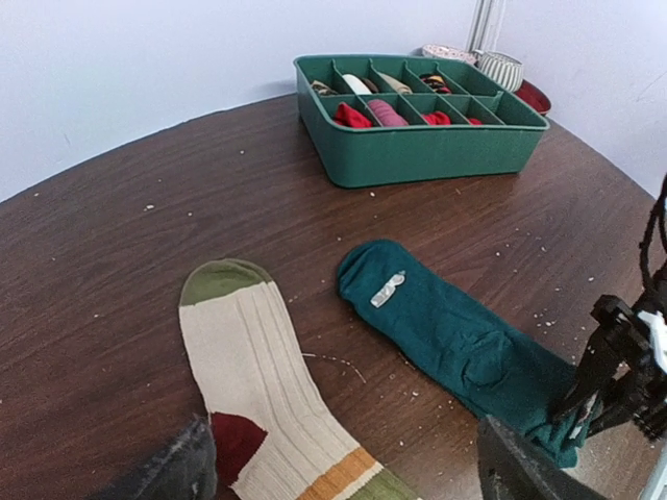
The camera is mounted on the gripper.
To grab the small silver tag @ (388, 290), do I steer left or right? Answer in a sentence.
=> With the gripper as reference, the small silver tag @ (388, 290) sits to the right.
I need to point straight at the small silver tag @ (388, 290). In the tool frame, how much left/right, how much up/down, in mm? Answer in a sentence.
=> The in-plane displacement from the gripper axis to the small silver tag @ (388, 290) amounts to 34 mm right and 58 mm down.
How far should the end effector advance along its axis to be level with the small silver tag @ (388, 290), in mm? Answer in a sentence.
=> The approach-axis offset between the TCP and the small silver tag @ (388, 290) is 190 mm.
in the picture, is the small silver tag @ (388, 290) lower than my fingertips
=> No.
